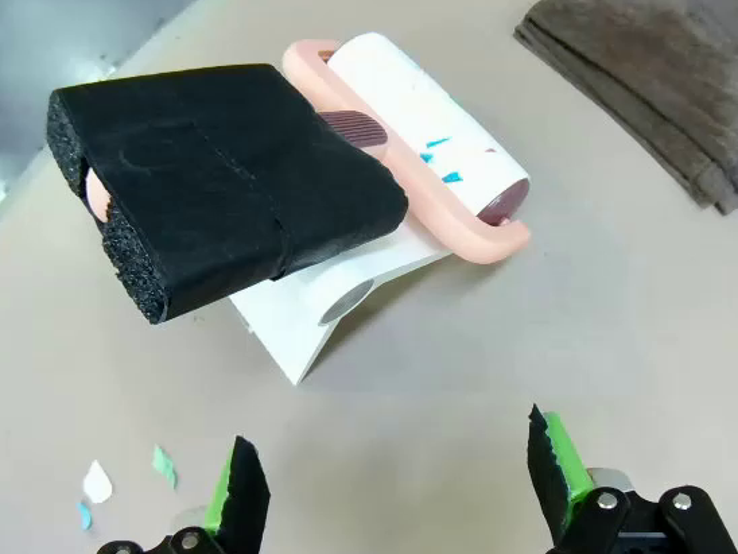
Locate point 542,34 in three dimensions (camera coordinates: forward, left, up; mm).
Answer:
(250, -99, 144)

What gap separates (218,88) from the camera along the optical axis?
145 millimetres

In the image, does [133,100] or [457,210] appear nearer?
[133,100]

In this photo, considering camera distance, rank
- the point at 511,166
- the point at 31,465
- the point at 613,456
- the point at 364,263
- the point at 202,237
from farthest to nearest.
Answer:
the point at 31,465, the point at 613,456, the point at 511,166, the point at 364,263, the point at 202,237

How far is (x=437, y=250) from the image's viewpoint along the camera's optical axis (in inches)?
7.15

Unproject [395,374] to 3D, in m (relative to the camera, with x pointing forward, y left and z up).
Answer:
(0.236, -0.013, -0.048)

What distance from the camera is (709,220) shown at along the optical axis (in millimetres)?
223

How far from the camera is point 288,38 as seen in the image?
0.282 m

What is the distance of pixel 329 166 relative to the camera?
14.6cm

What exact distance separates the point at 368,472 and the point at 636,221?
191 millimetres

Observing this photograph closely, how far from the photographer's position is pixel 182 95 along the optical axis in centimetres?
13.5

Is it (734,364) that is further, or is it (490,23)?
(490,23)

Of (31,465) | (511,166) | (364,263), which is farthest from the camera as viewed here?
(31,465)

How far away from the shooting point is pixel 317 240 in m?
0.129

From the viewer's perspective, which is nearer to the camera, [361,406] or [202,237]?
[202,237]

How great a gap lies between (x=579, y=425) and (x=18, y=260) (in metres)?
0.377

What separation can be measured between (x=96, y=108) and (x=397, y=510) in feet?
0.707

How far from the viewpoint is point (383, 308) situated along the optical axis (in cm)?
24.3

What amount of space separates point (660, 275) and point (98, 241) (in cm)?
33.0

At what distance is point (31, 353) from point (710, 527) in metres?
0.363

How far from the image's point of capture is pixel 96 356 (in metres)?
0.265

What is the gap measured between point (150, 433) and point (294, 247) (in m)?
0.193

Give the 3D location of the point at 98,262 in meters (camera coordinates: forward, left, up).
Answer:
(0.276, 0.171, 0.012)
